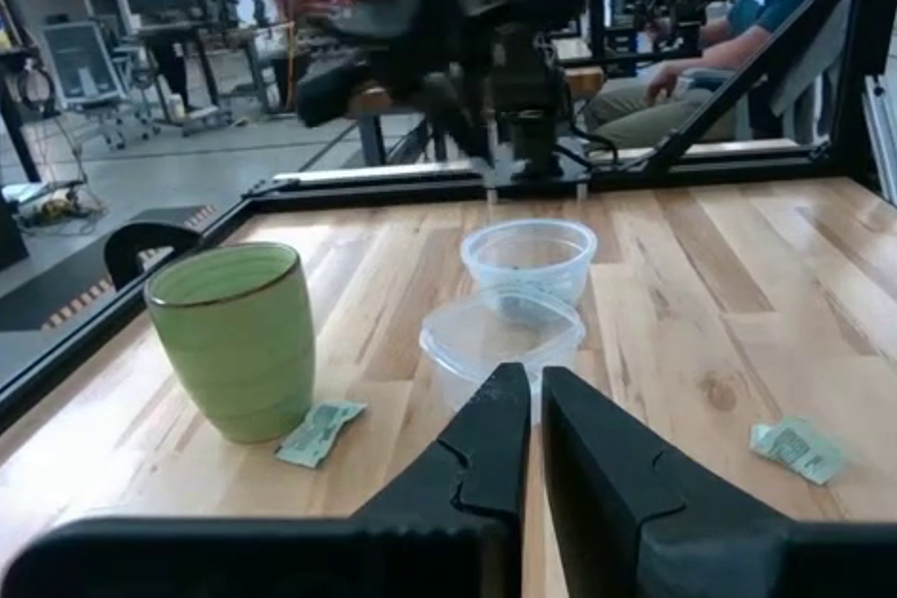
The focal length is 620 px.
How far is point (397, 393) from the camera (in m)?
0.423
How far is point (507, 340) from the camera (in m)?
0.447
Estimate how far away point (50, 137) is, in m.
4.579
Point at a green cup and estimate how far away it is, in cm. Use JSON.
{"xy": [234, 340], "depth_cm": 34.6}
